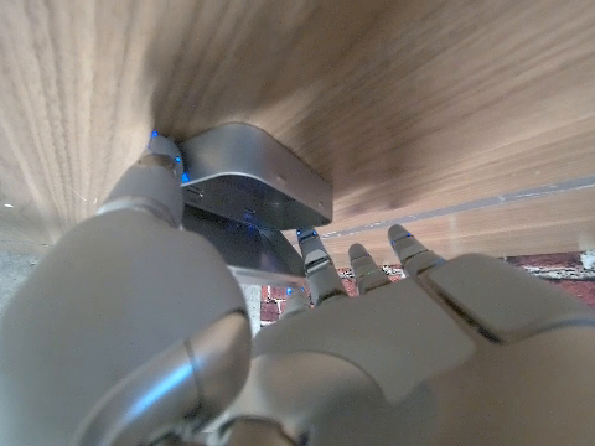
How far apart, point to point, are the spot at column 31, row 238 and the spot at column 445, row 84? (Unit: centimeters) Digits only. Answer: 53.8
How far apart, point to point, are the spot at column 89, row 202 and the spot at column 430, row 40? (Unit: centimeters) Digits only. Answer: 25.5
How far apart, point to point, are the spot at column 376, row 198 and the spot at column 501, row 48? (Unit: centimeters) Digits only. Answer: 12.0
Of the spot at column 445, row 84 and the spot at column 397, row 126, which sits deeper in the scene? Answer: spot at column 397, row 126
How far from the camera would you say the spot at column 430, row 40 is? (Unit: centimeters) Digits only. Answer: 7.7
The spot at column 376, row 198 — depth? (Unit: centimeters) Digits only. Answer: 19.5
Note to self: check how much farther the spot at column 89, row 202 is from the camera than the spot at column 501, row 48. (Unit: centimeters) Digits only. Answer: 14.5
